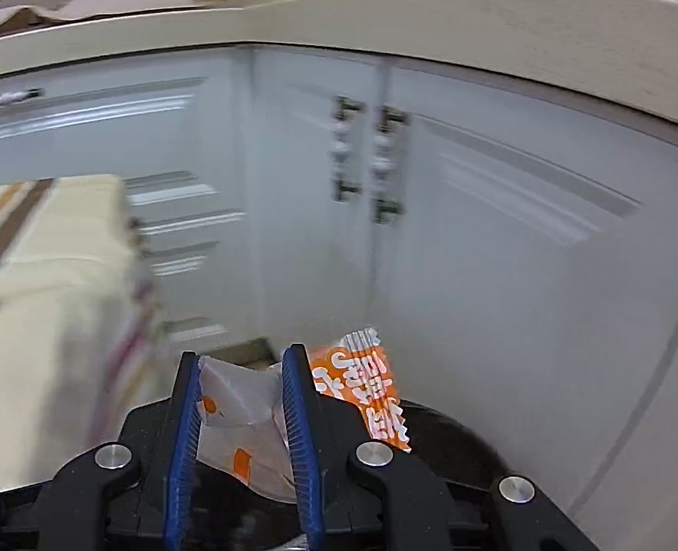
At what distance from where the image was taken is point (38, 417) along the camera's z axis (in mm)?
163

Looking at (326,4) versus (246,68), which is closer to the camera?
(326,4)

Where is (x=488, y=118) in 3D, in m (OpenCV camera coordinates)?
(0.118, -0.115, 0.333)

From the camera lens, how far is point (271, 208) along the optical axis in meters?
0.811

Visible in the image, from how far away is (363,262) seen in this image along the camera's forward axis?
560 mm

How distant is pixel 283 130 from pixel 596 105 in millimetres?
524

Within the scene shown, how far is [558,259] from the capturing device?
0.305 m

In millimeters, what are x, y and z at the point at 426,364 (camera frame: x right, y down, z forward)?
(92, 91, 480)

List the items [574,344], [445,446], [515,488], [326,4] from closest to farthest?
[515,488], [574,344], [445,446], [326,4]

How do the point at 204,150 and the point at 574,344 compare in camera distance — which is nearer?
the point at 574,344

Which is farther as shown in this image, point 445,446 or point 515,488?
point 445,446

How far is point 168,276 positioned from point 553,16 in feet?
2.627

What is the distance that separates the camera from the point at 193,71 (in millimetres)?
699

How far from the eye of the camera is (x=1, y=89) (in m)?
0.550

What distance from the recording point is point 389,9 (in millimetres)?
352

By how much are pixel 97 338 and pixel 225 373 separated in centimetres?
16.6

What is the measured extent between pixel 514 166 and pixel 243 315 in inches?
29.90

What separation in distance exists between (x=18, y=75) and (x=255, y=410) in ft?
2.376

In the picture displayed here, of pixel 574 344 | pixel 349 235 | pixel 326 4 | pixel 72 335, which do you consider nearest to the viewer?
pixel 72 335

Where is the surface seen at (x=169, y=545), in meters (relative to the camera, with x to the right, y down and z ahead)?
(-0.024, 0.043, 0.062)

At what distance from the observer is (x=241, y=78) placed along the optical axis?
74.4 cm

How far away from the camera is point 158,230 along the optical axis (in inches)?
31.83

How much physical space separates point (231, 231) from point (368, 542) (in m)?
0.847
